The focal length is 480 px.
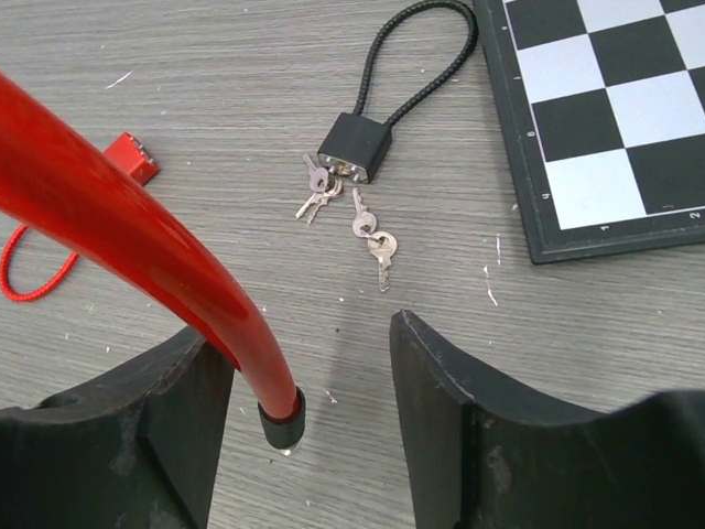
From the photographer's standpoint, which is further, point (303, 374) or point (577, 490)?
point (303, 374)

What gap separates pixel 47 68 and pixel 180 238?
0.426m

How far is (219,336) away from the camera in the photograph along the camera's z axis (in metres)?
0.094

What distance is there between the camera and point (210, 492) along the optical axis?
0.389 feet

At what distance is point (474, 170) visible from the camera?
10.55 inches

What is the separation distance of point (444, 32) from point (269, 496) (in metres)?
0.289

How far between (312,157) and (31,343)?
219mm

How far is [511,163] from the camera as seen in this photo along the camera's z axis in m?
0.244

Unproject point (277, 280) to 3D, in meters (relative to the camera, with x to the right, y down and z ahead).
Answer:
(-0.044, 0.009, 0.272)

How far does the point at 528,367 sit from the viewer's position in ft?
0.747

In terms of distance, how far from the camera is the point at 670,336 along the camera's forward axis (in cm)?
21.9

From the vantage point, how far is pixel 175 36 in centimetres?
36.5

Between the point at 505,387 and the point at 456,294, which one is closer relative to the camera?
the point at 505,387

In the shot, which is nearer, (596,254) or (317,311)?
(596,254)

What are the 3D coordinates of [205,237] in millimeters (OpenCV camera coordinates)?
(-92, -17, 293)

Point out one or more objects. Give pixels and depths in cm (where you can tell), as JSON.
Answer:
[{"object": "black cable padlock", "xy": [355, 148]}, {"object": "small red lock", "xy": [130, 161]}, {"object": "thick red cable", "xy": [73, 189]}, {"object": "table", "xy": [183, 67], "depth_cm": 35.0}, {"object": "chessboard", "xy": [646, 110], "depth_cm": 23.6}]

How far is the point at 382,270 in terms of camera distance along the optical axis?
0.850ft

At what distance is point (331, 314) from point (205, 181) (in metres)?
0.129
